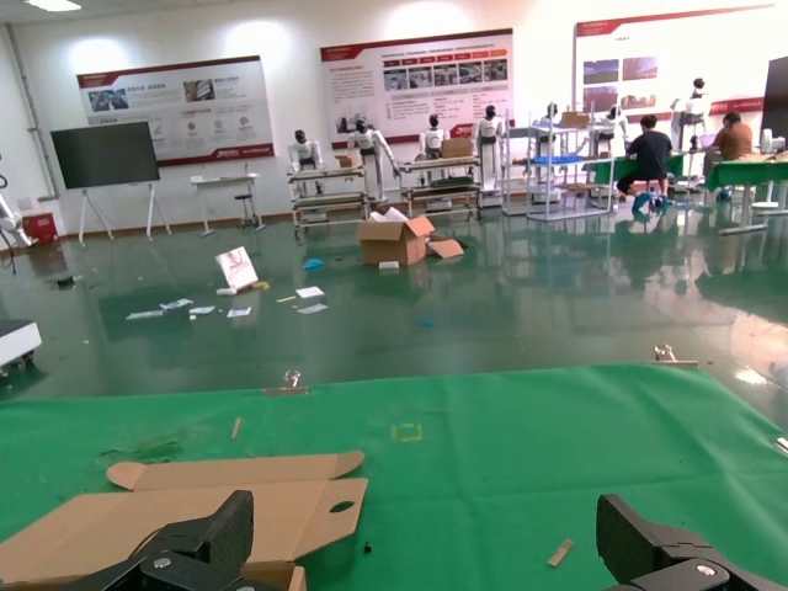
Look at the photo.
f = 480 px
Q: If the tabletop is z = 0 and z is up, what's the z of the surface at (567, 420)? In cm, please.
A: roughly 0.0 centimeters
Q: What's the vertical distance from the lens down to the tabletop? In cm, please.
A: roughly 34.8 centimeters
